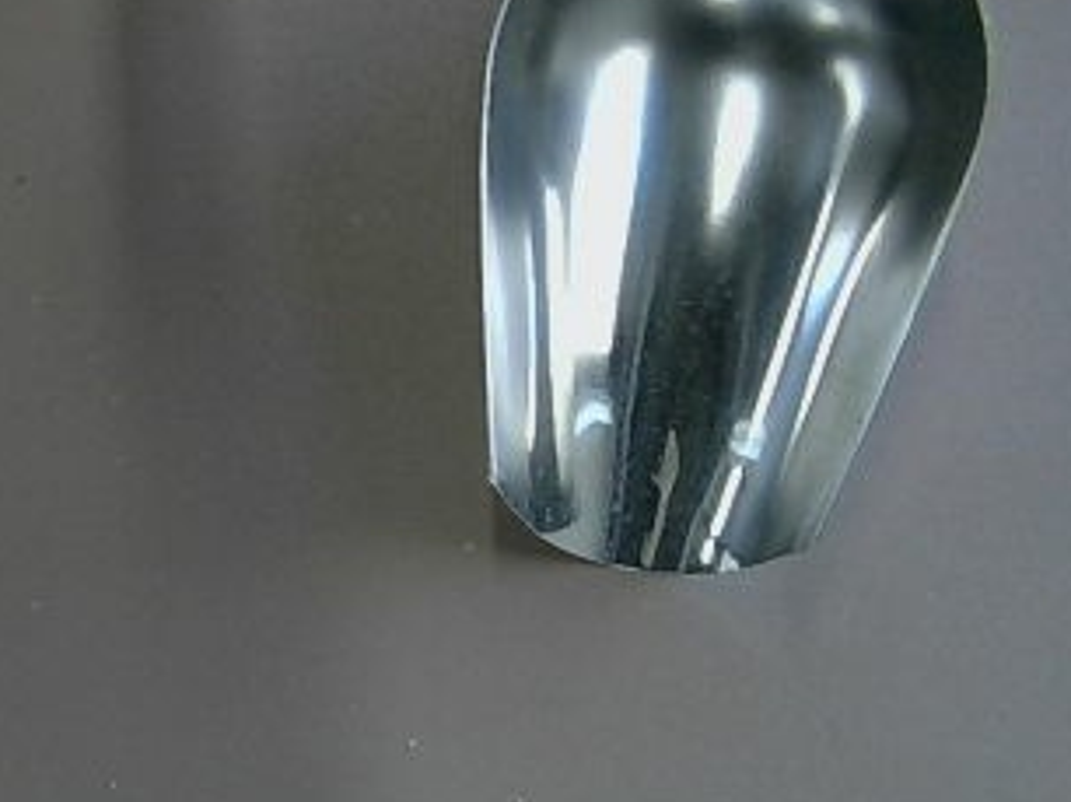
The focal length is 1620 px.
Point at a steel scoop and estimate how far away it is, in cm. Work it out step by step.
Position in the image: (729, 201)
Edges: (484, 106), (985, 106)
Size in pixels = 985 − 484 = 501 px
Actual size ≈ 9.6 cm
Distance = focal length × actual size ÷ size in pixels = 1620 × 9.6 ÷ 501 = 31.0 cm
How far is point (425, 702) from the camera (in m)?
0.36
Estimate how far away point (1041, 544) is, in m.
0.34
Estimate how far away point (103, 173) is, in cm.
37.0
